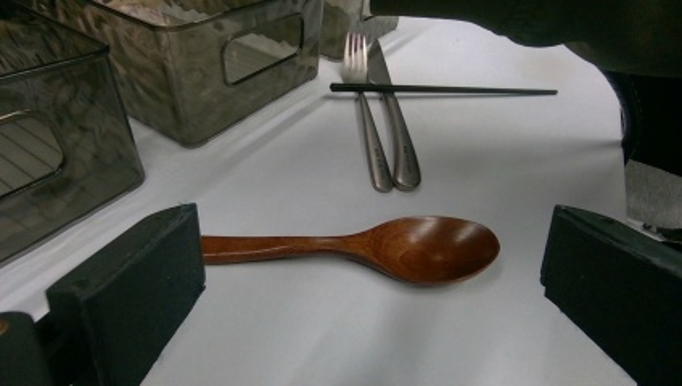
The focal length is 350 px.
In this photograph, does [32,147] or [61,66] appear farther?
[32,147]

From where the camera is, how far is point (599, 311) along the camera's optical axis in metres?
0.068

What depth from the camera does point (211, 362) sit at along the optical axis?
138mm

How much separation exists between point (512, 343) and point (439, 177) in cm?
11.3

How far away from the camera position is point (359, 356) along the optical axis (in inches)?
5.81

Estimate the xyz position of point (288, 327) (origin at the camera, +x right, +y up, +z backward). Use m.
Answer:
(-0.023, -0.059, -0.153)

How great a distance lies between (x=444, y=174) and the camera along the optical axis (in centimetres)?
24.2

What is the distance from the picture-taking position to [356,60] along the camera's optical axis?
333 millimetres

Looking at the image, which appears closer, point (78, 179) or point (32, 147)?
point (78, 179)

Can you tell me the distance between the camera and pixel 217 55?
0.208m

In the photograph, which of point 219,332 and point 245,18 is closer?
point 219,332

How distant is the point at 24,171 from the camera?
0.197m

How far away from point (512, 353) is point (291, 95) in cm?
23.5

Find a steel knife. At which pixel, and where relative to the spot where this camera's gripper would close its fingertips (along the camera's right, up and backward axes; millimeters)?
(398, 134), offset (33, 51, -146)

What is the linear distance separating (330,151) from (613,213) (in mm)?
197

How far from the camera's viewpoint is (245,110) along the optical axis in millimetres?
252

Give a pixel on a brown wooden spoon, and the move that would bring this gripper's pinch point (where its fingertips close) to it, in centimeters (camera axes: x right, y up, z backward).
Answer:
(386, 246), offset (1.4, -2.0, -6.6)

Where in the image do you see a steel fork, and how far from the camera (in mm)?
(365,113), 276 mm

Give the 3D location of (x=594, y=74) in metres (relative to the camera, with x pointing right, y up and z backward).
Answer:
(0.297, 0.139, -0.406)

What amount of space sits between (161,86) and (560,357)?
25.2 cm
